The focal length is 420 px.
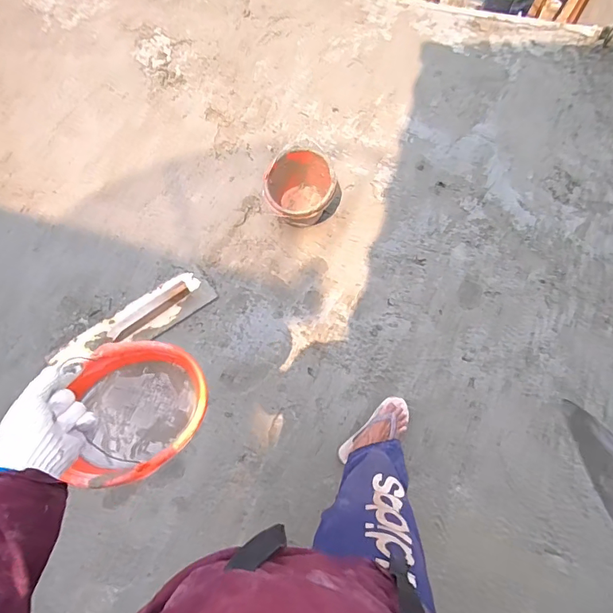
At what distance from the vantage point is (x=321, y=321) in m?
1.404

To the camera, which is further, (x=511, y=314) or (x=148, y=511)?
(x=511, y=314)

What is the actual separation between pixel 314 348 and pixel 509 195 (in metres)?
0.930

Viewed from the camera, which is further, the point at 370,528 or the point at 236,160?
the point at 236,160

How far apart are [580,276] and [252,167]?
1236mm

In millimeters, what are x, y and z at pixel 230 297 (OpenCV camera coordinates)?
(-261, -32, 1434)

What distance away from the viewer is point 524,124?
1.656 meters

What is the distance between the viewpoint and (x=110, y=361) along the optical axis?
0.706 m

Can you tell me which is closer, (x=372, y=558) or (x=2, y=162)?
(x=372, y=558)

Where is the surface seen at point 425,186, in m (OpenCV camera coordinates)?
(0.448, -0.451, 1.576)

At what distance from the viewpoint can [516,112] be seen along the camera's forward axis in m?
1.673

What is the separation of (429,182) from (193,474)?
129.8 centimetres

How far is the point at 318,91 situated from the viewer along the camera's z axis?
1.746 metres

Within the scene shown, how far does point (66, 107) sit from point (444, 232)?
1.585 metres

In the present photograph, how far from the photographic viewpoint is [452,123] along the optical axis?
1.672m

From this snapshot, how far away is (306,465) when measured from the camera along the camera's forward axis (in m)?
1.243

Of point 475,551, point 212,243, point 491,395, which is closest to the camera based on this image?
point 475,551

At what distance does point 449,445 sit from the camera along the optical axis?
1257mm

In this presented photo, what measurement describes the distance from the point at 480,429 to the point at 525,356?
0.290 meters

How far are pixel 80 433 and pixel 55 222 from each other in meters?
1.280

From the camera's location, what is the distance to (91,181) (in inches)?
62.29

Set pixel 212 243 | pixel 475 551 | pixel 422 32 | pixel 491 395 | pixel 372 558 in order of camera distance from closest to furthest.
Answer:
1. pixel 372 558
2. pixel 475 551
3. pixel 491 395
4. pixel 212 243
5. pixel 422 32

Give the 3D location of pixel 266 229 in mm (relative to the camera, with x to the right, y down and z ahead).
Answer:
(-147, -280, 1520)
